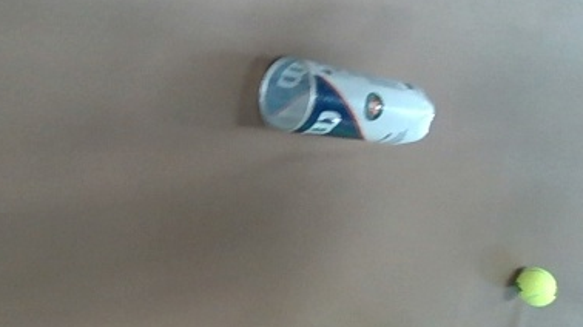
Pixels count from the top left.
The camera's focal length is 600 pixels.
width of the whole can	6.8 cm
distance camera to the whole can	59.7 cm
